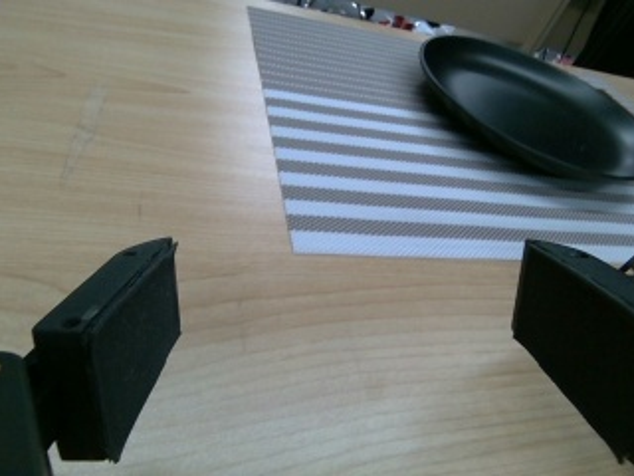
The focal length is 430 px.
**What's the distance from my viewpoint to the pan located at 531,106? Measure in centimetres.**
40.3 cm

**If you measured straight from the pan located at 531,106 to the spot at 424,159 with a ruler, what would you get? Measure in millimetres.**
170 mm

